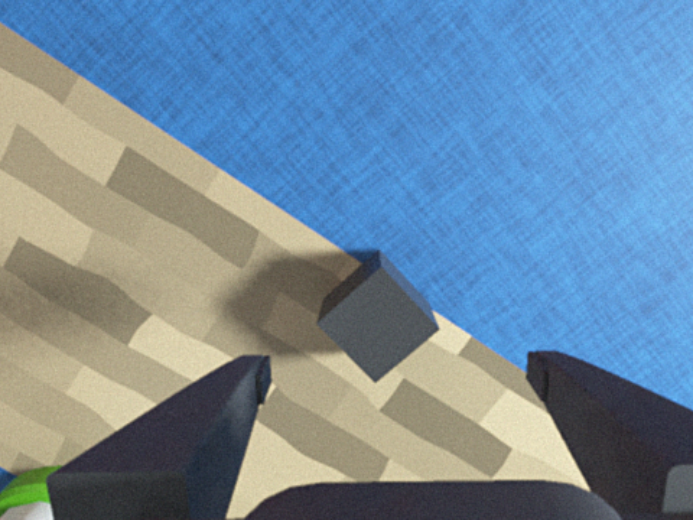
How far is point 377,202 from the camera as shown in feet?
0.88

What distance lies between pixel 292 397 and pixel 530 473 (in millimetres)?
148

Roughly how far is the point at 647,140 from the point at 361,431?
8.67 inches

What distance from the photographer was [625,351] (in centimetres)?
28.0

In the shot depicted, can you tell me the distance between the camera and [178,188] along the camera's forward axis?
0.882 ft

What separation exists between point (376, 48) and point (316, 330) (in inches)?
5.93

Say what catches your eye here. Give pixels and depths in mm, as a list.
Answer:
- block [377, 317]: 237 mm

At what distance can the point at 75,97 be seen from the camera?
10.26 inches

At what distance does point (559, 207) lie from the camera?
0.26 meters

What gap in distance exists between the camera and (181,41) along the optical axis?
0.830 ft

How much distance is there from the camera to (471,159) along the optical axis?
260 millimetres

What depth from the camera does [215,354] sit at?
0.29 metres

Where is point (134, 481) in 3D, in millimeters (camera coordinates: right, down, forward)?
(-37, 39, 90)

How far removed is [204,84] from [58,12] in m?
0.08

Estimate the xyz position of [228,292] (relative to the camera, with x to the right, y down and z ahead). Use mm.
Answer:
(-65, 18, 280)
